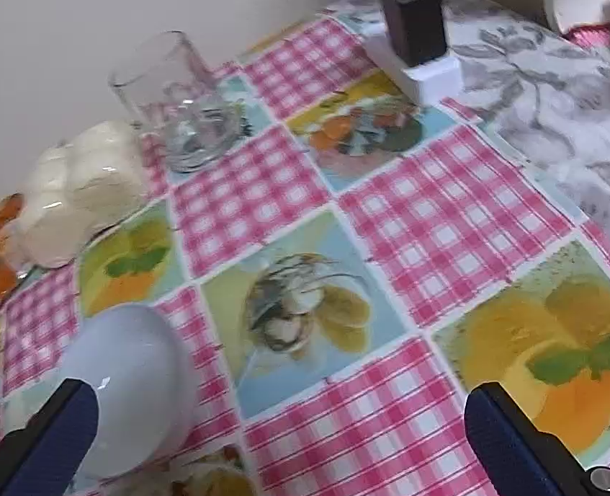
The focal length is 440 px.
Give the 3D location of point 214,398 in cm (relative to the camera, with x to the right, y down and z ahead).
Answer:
(-5.8, 9.8, 27.3)

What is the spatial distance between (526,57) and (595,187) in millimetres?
159

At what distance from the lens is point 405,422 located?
0.736 ft

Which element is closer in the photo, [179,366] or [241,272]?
[179,366]

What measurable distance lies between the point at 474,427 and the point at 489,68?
1.135 feet

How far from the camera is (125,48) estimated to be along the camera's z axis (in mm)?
478

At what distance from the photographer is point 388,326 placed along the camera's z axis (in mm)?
260

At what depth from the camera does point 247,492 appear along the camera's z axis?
0.756ft

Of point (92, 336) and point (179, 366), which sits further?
point (92, 336)

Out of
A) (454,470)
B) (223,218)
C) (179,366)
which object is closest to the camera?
(454,470)

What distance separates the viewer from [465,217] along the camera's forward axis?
28.1 centimetres

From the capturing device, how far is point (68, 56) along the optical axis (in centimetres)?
45.2

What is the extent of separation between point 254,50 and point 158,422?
0.430 m

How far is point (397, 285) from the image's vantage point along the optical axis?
0.272m

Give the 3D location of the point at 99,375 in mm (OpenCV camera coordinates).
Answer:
(-142, 89, 275)

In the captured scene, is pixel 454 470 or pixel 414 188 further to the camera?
pixel 414 188

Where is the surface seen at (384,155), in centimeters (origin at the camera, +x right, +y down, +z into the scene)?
(6.2, -7.1, 33.3)

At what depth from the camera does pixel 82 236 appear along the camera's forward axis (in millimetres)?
398

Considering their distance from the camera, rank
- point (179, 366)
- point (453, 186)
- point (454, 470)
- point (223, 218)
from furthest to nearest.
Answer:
point (223, 218) > point (453, 186) > point (179, 366) > point (454, 470)

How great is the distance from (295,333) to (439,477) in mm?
127

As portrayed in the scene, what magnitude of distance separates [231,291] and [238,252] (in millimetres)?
33

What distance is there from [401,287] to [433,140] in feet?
0.411

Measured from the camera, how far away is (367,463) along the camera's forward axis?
21.9 centimetres
